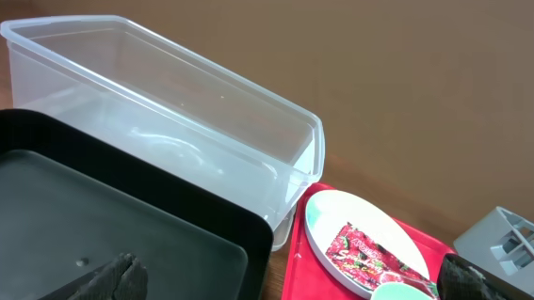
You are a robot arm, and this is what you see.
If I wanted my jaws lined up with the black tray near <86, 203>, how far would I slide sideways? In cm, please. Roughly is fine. 19 centimeters to the left, roughly.
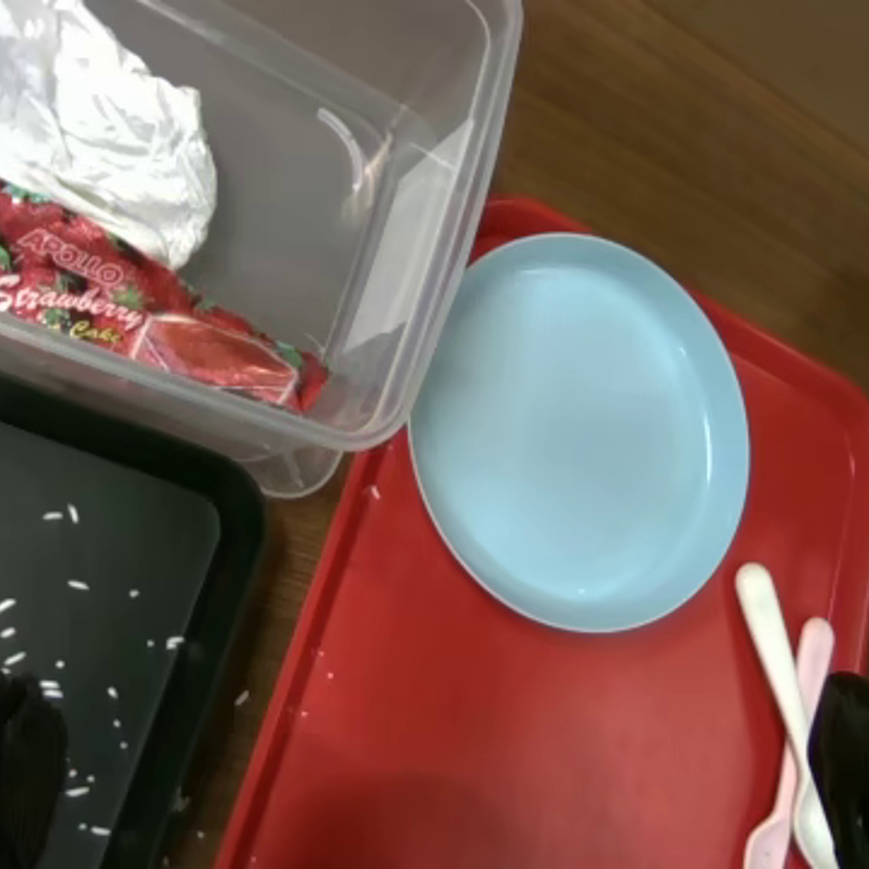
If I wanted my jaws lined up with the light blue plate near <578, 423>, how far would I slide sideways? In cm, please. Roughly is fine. 7 centimeters to the right, roughly.
